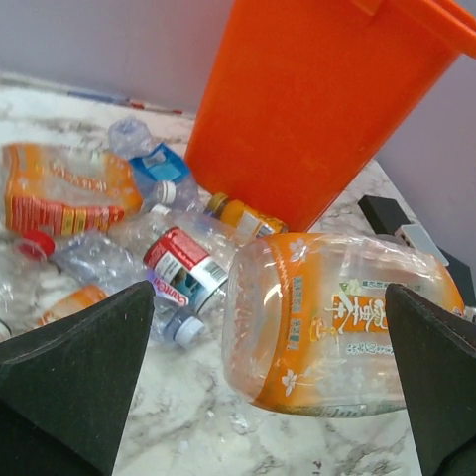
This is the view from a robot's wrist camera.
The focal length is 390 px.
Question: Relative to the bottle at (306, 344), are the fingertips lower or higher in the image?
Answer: higher

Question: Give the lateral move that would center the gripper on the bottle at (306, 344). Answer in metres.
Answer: right: 0.017

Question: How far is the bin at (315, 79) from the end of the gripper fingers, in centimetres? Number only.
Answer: 37.7

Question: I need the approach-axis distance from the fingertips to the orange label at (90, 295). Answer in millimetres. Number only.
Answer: 121

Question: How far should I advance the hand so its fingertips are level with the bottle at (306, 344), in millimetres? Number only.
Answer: 10

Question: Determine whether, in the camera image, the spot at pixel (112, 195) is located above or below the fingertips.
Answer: above

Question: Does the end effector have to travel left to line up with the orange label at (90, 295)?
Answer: yes

